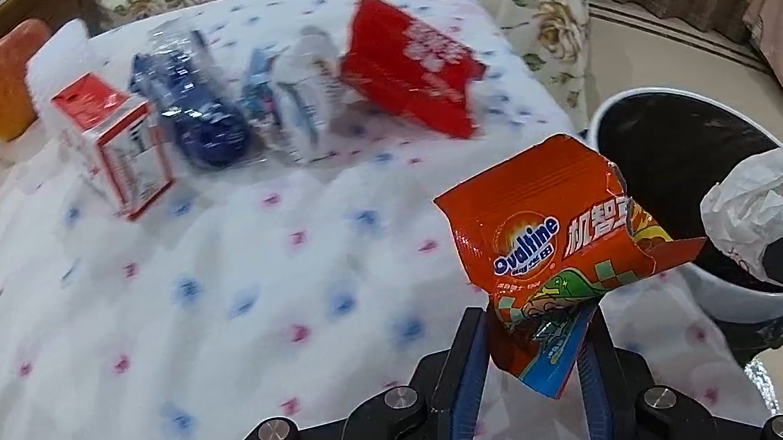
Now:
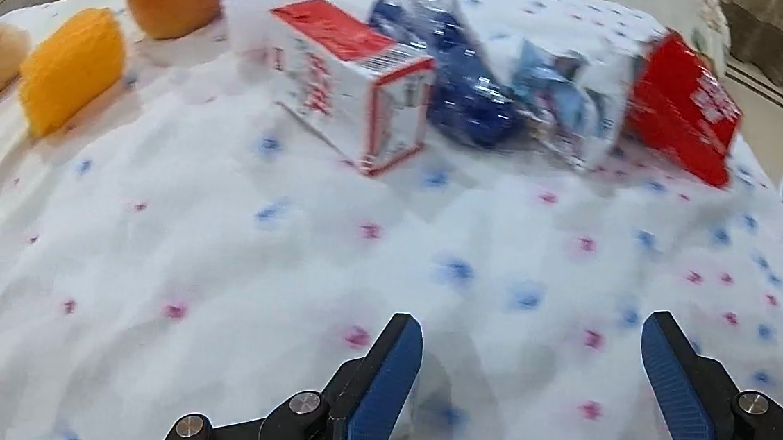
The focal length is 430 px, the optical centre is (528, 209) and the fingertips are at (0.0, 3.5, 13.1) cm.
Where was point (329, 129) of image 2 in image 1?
[104, 188]
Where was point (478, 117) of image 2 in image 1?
[208, 140]
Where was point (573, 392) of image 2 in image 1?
[278, 389]
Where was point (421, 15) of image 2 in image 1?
[161, 61]
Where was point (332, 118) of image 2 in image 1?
[102, 178]
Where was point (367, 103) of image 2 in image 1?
[101, 161]
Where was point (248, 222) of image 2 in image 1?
[57, 285]
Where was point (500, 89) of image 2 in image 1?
[224, 107]
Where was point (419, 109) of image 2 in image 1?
[153, 150]
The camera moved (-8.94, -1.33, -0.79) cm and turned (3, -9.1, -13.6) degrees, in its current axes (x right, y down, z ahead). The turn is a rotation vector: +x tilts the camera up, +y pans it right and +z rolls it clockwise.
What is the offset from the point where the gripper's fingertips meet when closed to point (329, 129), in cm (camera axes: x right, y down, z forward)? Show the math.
Same point in image 1: (104, 188)
Lens distortion: too large to triangulate
Depth ≈ 16.9 cm
Right of the camera ≈ -8.6 cm
Down from the camera ≈ -3.5 cm
From the fingertips = (right, down, depth) - fingertips = (-8.6, -3.5, 16.9) - (0.0, 3.5, 13.1) = (-8.6, -7.0, 3.8) cm
Between the fingers? no
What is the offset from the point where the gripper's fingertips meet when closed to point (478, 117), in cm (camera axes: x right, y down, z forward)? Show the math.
Same point in image 1: (208, 140)
Lens distortion: too large to triangulate
Depth ≈ 18.5 cm
Right of the camera = (x - centre x) · depth / focal length = (478 - 528) · 18.5 / 430 = -2.2 cm
Down from the camera = (y - centre y) · depth / focal length = (117 - 209) · 18.5 / 430 = -4.0 cm
From the fingertips = (right, down, depth) - fingertips = (-2.2, -4.0, 18.5) - (0.0, 3.5, 13.1) = (-2.2, -7.5, 5.4) cm
Between the fingers? no
